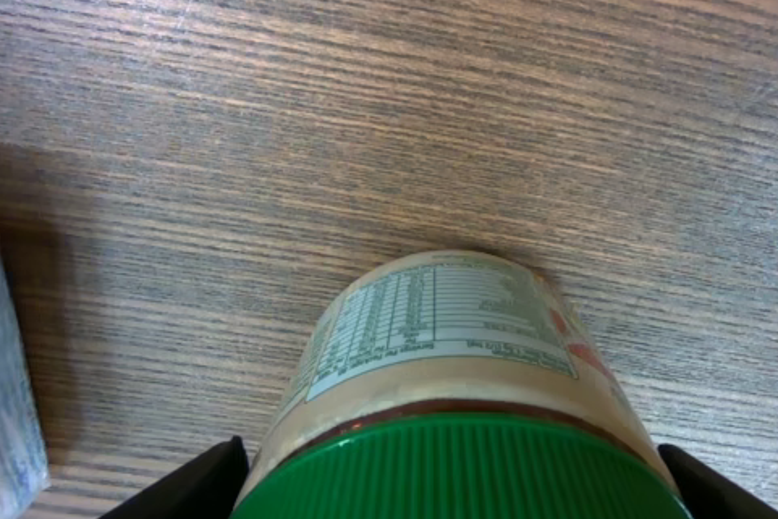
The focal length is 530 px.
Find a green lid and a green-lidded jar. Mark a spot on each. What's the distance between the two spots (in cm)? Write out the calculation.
Green lid: at (476, 490), depth: about 5.7 cm
Green-lidded jar: at (458, 455), depth: about 6.0 cm
Offset in the image plane: about 0.3 cm
Depth offset = 6.0 - 5.7 = 0.3 cm
Distance = sqrt(offset in the image plane^2 + depth offset^2) = sqrt(0.3^2 + 0.3^2) = 0.4 cm
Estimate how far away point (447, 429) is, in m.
0.063
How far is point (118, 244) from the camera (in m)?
0.116
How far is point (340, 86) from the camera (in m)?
0.105
